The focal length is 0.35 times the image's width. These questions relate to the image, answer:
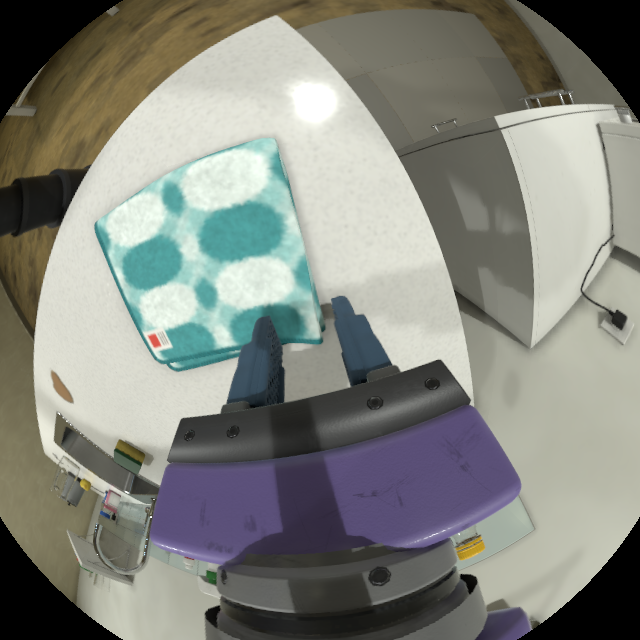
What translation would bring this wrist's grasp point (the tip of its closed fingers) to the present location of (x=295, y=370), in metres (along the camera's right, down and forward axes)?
(-0.014, 0.047, 0.067)

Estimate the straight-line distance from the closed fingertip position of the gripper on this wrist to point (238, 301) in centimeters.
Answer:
5.7

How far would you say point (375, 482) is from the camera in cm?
3.9

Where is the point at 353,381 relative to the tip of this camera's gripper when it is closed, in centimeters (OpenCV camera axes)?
(2.3, 2.1, -7.0)

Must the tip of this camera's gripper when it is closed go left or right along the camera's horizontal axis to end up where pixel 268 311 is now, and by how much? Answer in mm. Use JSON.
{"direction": "left", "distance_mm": 30}

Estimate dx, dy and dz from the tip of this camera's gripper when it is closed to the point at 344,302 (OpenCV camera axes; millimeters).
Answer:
(25, -13, -19)

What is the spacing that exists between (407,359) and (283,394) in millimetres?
161

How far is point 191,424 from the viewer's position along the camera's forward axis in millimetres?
64

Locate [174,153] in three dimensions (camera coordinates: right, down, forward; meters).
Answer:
(-0.110, -0.125, 0.113)

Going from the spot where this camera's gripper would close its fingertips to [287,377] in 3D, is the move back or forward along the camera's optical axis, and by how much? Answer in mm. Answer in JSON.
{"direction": "forward", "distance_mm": 70}

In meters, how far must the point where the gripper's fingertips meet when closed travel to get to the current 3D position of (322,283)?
0.043

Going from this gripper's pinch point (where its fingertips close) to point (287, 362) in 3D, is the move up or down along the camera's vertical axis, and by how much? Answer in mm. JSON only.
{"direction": "down", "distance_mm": 38}

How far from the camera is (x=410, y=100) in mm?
684

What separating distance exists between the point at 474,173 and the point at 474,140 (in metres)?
0.064

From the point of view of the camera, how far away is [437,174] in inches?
13.91

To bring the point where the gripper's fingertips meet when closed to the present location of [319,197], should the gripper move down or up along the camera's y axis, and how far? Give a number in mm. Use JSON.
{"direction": "up", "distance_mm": 91}

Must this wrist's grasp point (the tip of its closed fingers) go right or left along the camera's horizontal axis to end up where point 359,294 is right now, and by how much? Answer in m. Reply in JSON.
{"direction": "right", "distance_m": 0.043}

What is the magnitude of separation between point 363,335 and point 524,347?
1.663ft

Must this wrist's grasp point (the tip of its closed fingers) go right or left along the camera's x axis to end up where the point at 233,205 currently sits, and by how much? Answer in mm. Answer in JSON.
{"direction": "left", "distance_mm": 48}

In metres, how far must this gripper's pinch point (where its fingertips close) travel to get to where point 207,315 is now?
0.083
